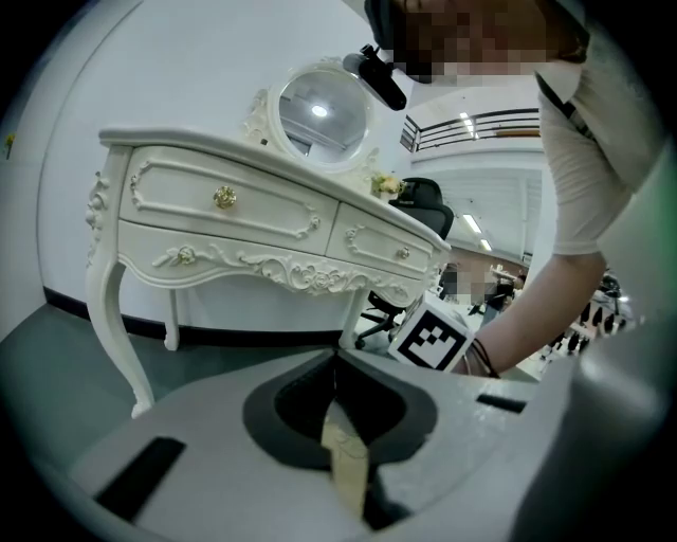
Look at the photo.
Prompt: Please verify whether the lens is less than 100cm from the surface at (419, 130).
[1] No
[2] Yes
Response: [1] No

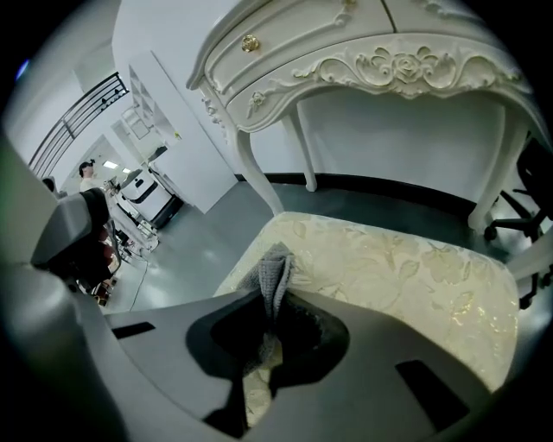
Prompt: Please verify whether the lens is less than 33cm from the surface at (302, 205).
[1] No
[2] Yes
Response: [1] No

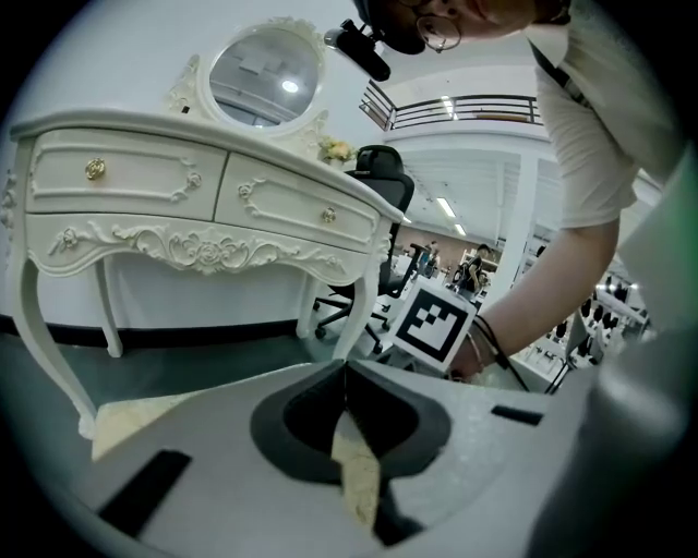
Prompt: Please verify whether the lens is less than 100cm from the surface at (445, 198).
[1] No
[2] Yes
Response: [1] No

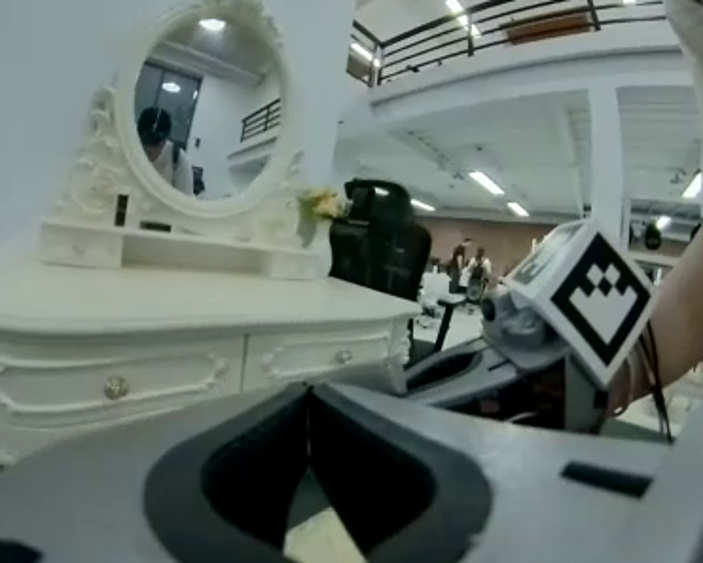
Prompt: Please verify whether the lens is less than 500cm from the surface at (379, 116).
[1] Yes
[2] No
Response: [1] Yes

